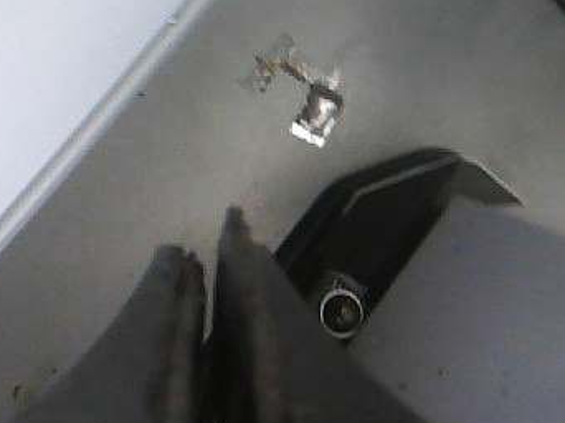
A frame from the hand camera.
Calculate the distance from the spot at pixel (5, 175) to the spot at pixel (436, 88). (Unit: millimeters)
~893 mm

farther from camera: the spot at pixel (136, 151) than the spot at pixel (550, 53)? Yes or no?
no

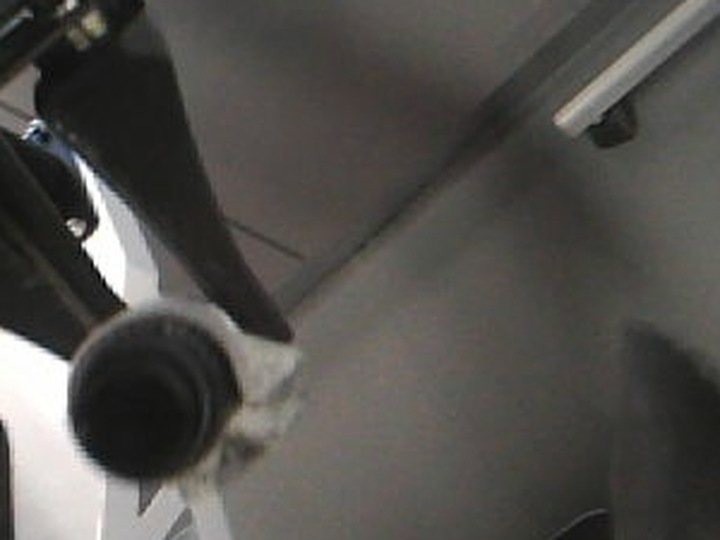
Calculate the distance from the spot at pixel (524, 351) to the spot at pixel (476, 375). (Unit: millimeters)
~54 mm

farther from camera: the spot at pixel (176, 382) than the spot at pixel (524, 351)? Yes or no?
no

